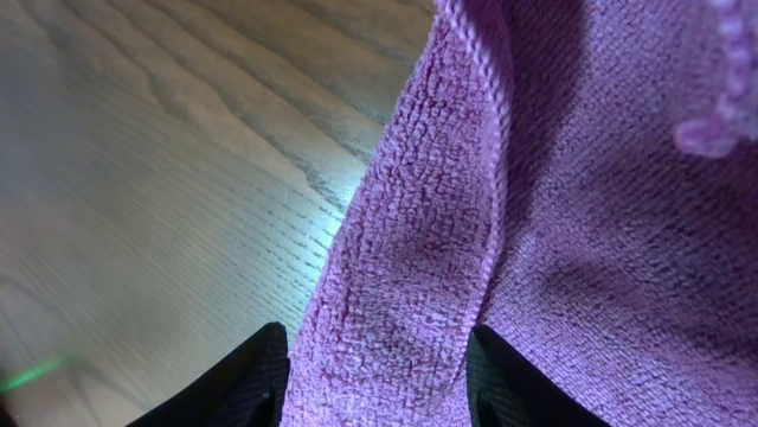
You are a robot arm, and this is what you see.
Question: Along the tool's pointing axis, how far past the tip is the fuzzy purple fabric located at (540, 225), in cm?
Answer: About 2.1cm along the axis.

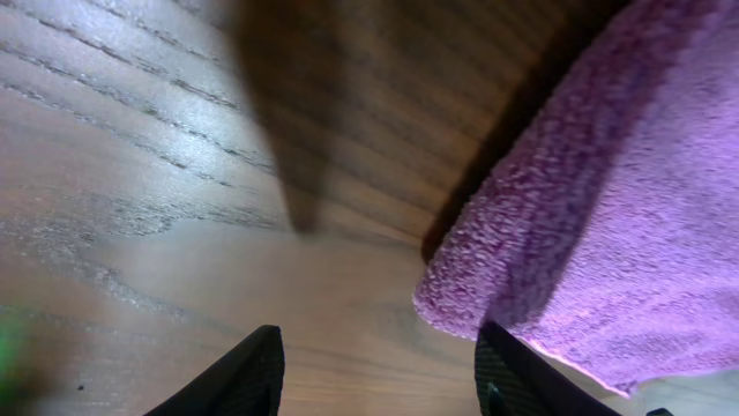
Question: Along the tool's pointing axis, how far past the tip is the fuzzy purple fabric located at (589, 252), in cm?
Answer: About 2.8cm along the axis.

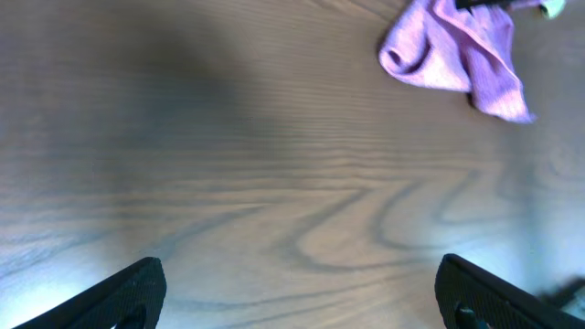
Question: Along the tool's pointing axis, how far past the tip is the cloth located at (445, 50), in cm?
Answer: About 32.8cm along the axis.

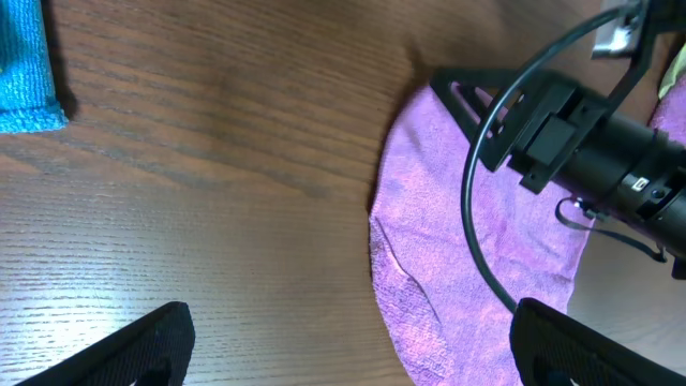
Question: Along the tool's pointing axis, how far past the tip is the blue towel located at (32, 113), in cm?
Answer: About 10.4cm along the axis.

